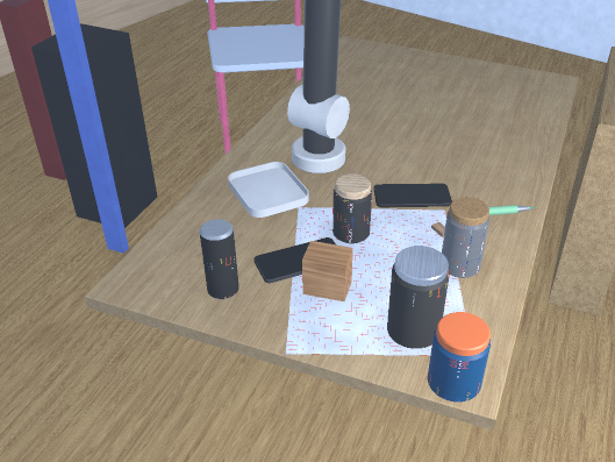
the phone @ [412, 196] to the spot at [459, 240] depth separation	24 centimeters.
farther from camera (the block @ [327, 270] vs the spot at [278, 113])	The spot at [278, 113].
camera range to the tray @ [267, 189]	143 centimeters.
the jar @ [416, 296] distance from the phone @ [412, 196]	43 centimeters.
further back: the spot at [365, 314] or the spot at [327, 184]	The spot at [327, 184].
